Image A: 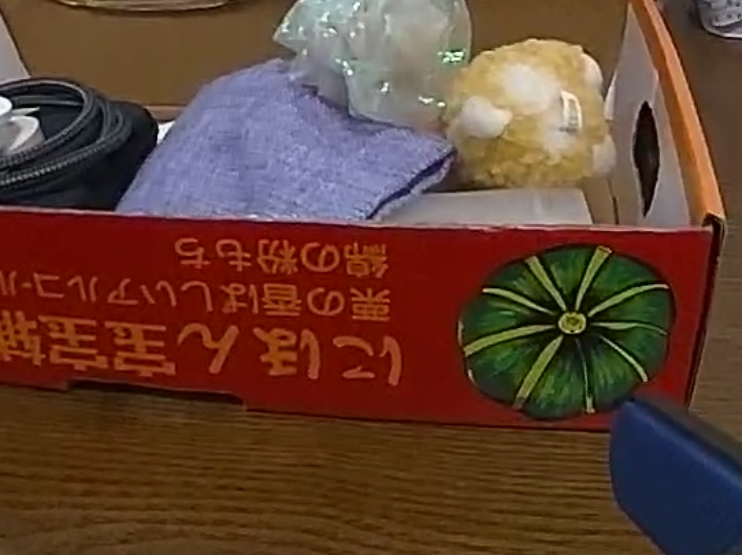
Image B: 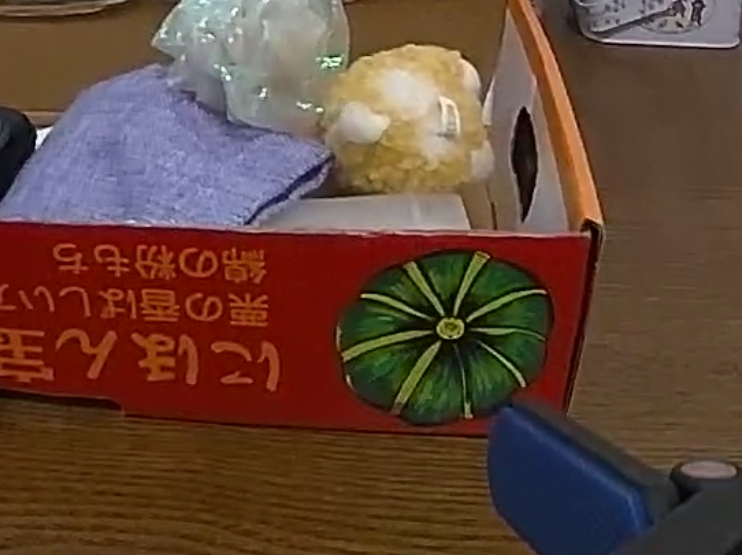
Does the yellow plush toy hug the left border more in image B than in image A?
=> yes
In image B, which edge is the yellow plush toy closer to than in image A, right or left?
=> left
